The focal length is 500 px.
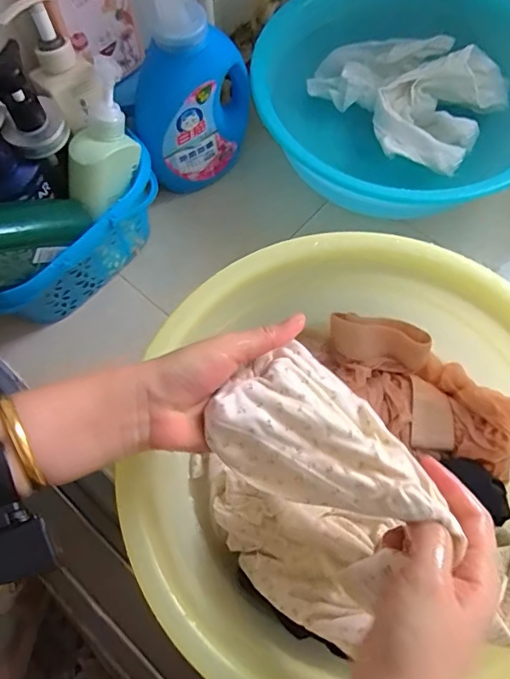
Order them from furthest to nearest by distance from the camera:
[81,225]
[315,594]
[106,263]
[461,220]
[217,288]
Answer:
[461,220], [106,263], [81,225], [217,288], [315,594]

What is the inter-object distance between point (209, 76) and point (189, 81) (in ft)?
0.080

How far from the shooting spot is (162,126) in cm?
57.1

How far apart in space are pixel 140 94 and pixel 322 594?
0.554 meters

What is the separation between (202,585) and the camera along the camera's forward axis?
0.431m

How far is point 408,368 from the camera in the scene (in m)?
0.510

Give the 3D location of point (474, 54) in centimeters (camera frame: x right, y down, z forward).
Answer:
(28.1, -36.6, 65.9)

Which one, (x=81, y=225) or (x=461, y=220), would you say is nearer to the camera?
(x=81, y=225)

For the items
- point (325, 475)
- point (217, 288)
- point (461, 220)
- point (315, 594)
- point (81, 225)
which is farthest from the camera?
point (461, 220)

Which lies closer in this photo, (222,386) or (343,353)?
(222,386)

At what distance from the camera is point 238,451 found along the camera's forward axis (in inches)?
13.21

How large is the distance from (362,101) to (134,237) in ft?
1.113

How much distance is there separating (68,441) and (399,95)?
1.921 feet

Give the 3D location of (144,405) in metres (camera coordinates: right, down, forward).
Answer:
(-0.070, 0.042, 0.312)

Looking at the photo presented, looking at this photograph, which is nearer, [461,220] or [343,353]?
[343,353]

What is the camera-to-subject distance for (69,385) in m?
0.305

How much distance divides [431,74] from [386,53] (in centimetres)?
7.5

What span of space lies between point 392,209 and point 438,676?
1.573 feet

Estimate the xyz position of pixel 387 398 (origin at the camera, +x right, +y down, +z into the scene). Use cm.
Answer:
(13.2, 5.9, 50.1)

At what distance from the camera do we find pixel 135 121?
0.590m

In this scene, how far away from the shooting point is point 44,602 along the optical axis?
0.647 meters

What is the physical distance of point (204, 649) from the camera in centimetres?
34.2

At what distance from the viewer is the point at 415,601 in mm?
258
